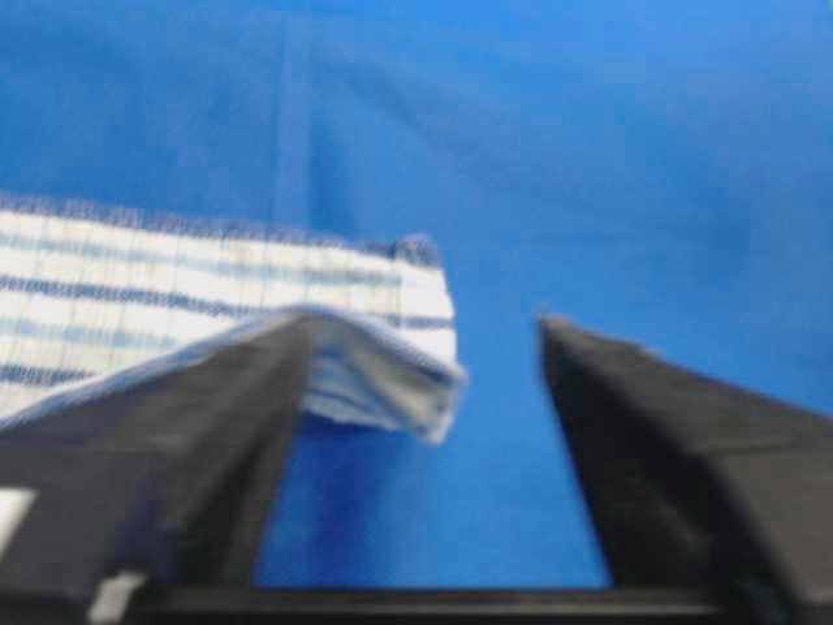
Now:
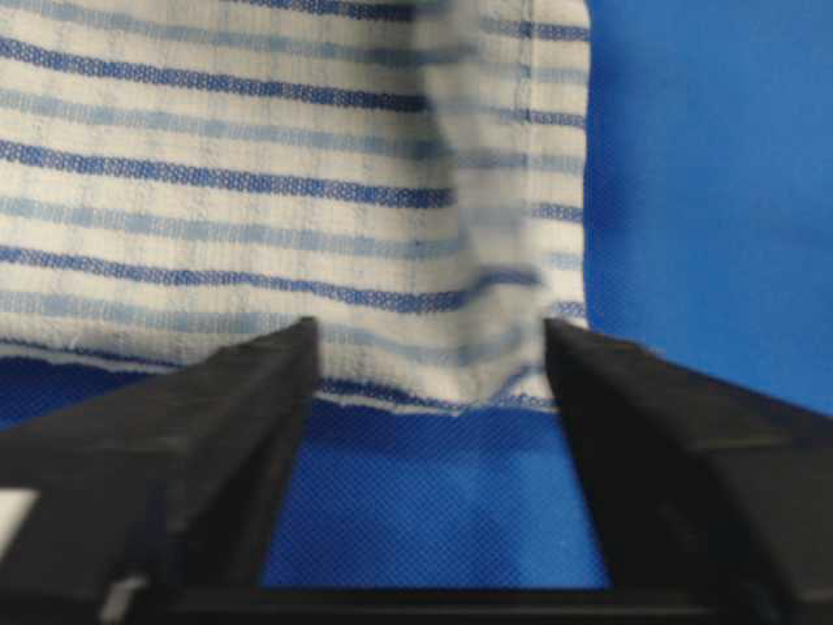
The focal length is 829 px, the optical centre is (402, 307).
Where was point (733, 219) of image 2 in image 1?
[479, 483]
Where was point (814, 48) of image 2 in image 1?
[556, 310]
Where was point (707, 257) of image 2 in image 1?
[453, 524]
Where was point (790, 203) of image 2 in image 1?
[534, 463]
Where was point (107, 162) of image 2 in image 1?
out of view
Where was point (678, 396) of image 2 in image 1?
on the gripper
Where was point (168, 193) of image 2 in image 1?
out of view
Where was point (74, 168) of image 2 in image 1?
out of view
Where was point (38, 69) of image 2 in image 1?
out of view
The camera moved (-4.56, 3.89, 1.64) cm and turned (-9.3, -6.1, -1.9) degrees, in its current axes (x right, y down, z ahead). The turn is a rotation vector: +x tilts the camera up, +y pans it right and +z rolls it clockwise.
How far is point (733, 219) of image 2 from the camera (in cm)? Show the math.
Match in image 1: (479, 483)
Lens distortion: small
Corrected for the turn = (479, 483) rotated by (9.3, 6.1, 1.9) degrees = (563, 351)
Disparity in x = 563 - 733 = -170 px
Pixels from centre = 563 - 402 = 161 px
Depth = (focal length × move right - pixels from centre × move ahead) / disparity = (829 × (-4.56) - 161 × 1.64) / (-170) = (-3780.24 - 264.04) / (-170) = -4044.28 / (-170) = 23.8 cm
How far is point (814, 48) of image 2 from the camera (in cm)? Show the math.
Match in image 1: (556, 310)
Lens distortion: small
Corrected for the turn = (556, 310) rotated by (9.3, 6.1, 1.9) degrees = (654, 179)
Disparity in x = 654 - 814 = -160 px
Pixels from centre = 654 - 402 = 252 px
Depth = (focal length × move right - pixels from centre × move ahead) / disparity = (829 × (-4.56) - 252 × 1.64) / (-160) = (-3780.24 - 413.28) / (-160) = -4193.52 / (-160) = 26.2 cm
